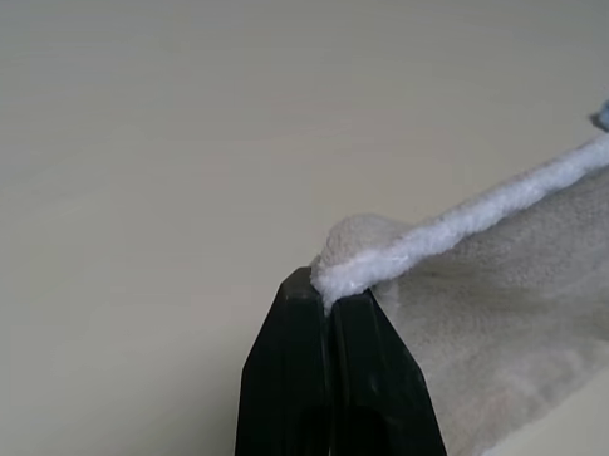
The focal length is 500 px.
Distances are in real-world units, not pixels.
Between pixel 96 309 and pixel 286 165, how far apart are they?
200 mm

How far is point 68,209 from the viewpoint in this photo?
1.261ft

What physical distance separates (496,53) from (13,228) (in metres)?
0.548

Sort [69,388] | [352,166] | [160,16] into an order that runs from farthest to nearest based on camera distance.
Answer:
[160,16] → [352,166] → [69,388]

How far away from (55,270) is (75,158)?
125 mm

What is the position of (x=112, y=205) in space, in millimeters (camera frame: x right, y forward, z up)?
(-154, 390, 18)

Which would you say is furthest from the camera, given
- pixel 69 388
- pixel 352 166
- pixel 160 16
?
pixel 160 16

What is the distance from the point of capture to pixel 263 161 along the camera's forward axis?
0.438 metres

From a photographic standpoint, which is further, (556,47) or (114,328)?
(556,47)

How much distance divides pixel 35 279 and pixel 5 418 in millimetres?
100

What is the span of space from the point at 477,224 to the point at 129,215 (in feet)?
1.026

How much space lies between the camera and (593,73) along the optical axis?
1.906 feet

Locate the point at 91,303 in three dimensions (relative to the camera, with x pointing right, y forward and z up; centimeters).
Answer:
(-14.4, 32.7, -5.1)

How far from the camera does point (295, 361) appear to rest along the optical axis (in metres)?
0.085

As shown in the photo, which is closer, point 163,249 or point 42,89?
point 163,249

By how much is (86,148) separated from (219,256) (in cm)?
17.8

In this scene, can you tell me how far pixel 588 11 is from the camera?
2.293 feet

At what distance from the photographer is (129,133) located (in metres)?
0.454

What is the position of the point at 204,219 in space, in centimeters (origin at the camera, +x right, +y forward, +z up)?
(-7.9, 38.7, 0.7)

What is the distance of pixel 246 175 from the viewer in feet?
1.394

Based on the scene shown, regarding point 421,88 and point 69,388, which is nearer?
point 69,388

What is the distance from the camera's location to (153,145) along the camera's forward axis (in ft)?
1.459

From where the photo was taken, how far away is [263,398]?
3.07 inches
